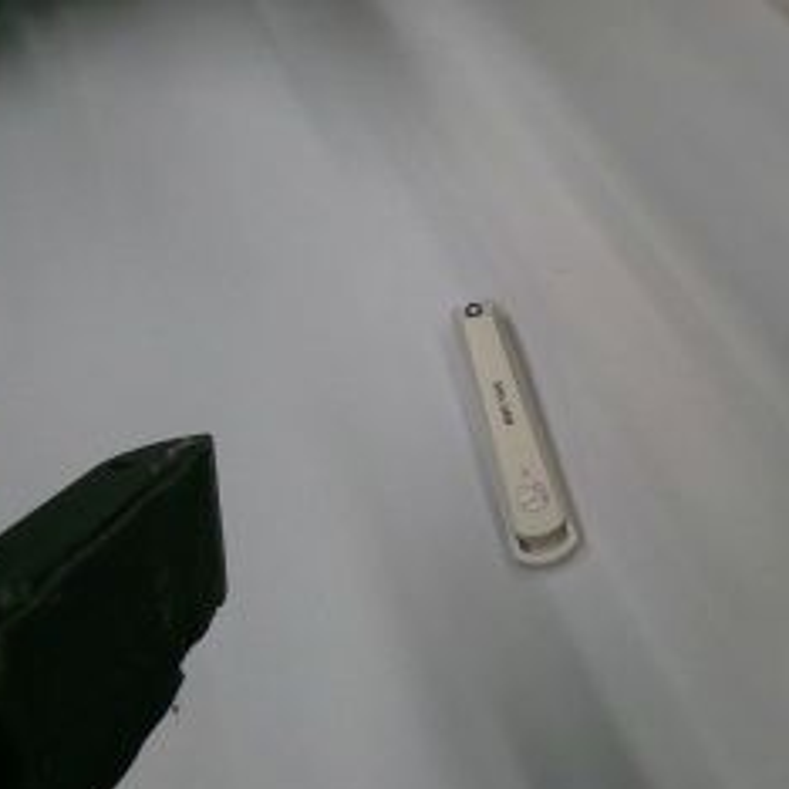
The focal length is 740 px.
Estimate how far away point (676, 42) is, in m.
0.254
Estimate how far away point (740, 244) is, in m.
0.211
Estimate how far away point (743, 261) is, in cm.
20.8
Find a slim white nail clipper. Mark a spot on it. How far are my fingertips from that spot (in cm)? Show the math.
Where the fingertips would meet: at (562, 447), depth ≈ 11.2 cm
Slim white nail clipper: at (544, 537), depth ≈ 17.3 cm
Forward = object depth − fingertip depth = 17.3 − 11.2 = 6.1 cm
Right of the fingertips ≈ 0.1 cm
Down from the fingertips ≈ 2.5 cm
Distance = √(forward² + right² + down²) = √(6.1² + 0.1² + 2.5²) = 6.6 cm
